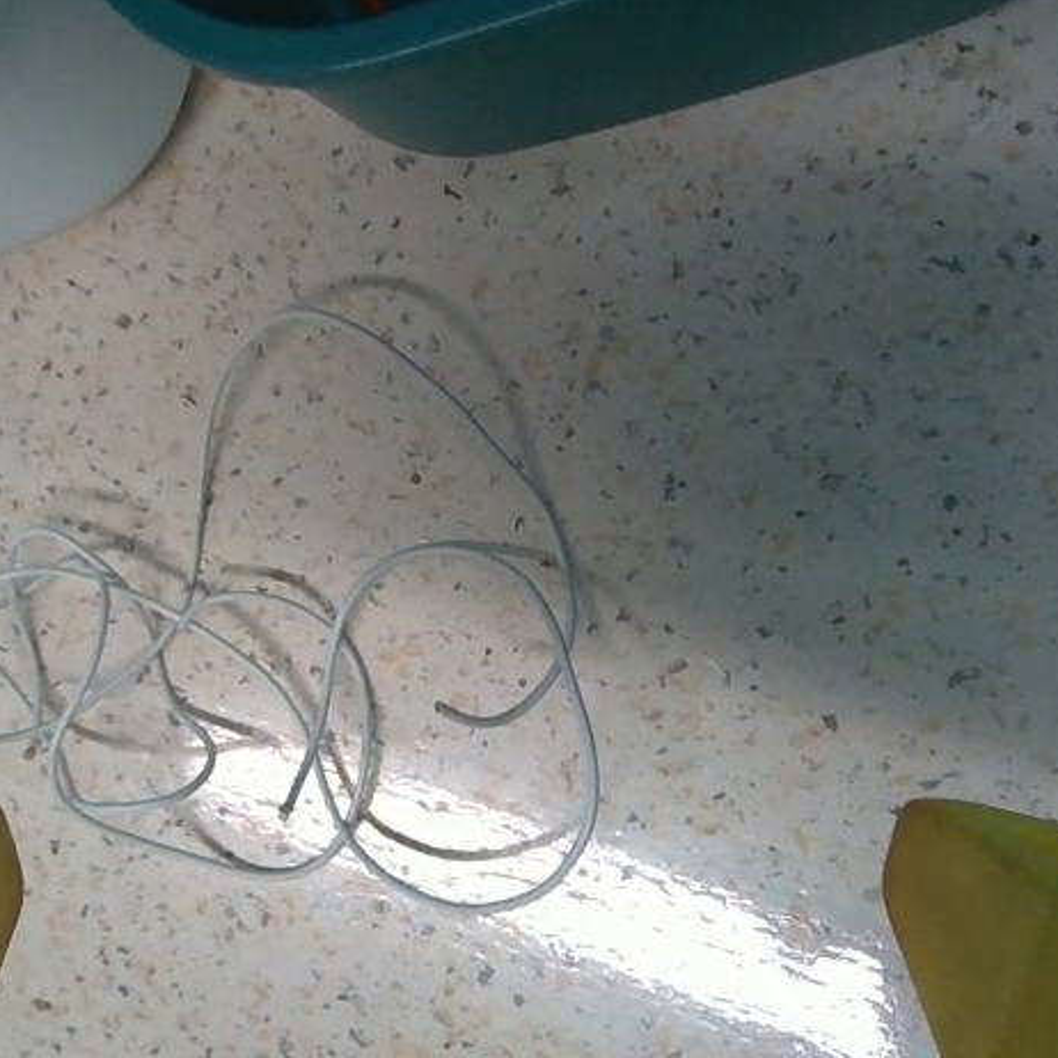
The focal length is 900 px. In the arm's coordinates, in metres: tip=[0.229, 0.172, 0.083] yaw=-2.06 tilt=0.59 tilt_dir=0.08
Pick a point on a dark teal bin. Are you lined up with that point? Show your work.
Dark teal bin: pixel (527, 56)
Where the gripper would land: (583, 719)
Gap right in the picture: about 0.005 m (measured parallel to the ground, though from here the point appears left of the landing spot)
Gap up in the picture: about 0.093 m
Picture right, in the arm's axes = (cos(yaw), sin(yaw)) = (cos(-2.06), sin(-2.06)) = (-0.470, -0.883)
Picture up, in the arm's axes = (-sin(yaw), cos(yaw)) = (0.883, -0.470)
Move = gap right * picture right + gap up * picture up = 0.005 * (-0.470, -0.883) + 0.093 * (0.883, -0.470) = (0.080, -0.048) m
Goal = tip + move = (0.229, 0.172) + (0.080, -0.048) = (0.309, 0.124) m
Distance to move = sqrt(0.080^2 + (-0.048)^2) = 0.093 m
Lined up (within 0.02 m)? 0.093 >= 0.02, so no
